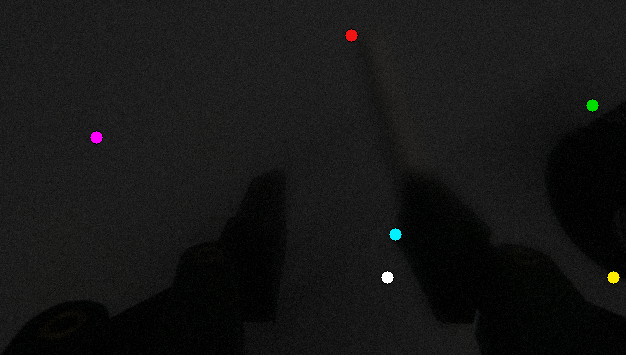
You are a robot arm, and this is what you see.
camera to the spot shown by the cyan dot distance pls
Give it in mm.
I'd say 155 millimeters.
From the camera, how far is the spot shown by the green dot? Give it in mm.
The depth is 190 millimeters.
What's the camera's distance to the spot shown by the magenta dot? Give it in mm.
Somewhere near 163 millimeters.
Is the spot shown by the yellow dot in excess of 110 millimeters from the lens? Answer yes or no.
Yes
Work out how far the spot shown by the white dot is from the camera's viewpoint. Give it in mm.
148 millimeters or so.
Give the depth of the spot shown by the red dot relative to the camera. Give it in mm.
I'd estimate 197 millimeters.
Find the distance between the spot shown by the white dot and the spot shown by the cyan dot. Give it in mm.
Best guess: 20 millimeters.
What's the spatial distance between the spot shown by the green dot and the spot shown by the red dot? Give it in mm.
It's about 143 millimeters.
